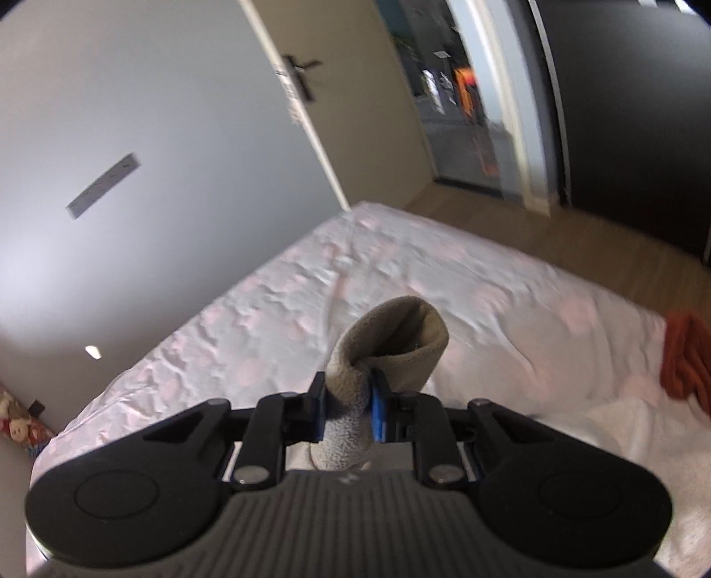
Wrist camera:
Q1. Let me know the depth of the spot at pixel (x=182, y=187). [m] Digits only.
A1. 1.43

Q2. Which one's further back, the spot at pixel (x=106, y=100) or the spot at pixel (x=66, y=324)?
A2. spot at pixel (x=66, y=324)

Q3. Give the depth of the spot at pixel (x=182, y=150) relative to the camera. [m] Digits only.
A3. 1.35

Q4. Can you tell how far the spot at pixel (x=543, y=197) is from the camera? [m] Digits only.
A4. 1.41

Q5. depth of the spot at pixel (x=212, y=27)
[m] Digits only.
A5. 1.11

Q6. Tell me how far into the scene the spot at pixel (x=321, y=55) sits, measured from the camera. [m] Digits only.
A6. 1.29

Q7. Please compute the straight-line distance between the spot at pixel (x=106, y=100) and the spot at pixel (x=182, y=150). [m] Digits only.
A7. 0.52

